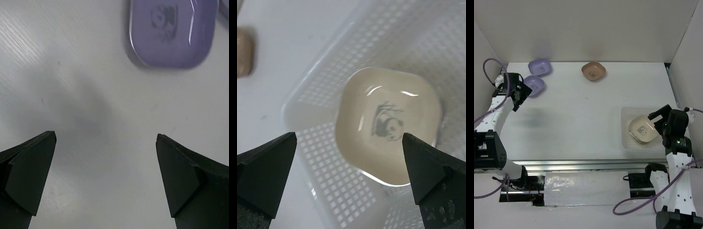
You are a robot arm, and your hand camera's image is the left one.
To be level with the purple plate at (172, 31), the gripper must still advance 22 cm.
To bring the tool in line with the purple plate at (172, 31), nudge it right.
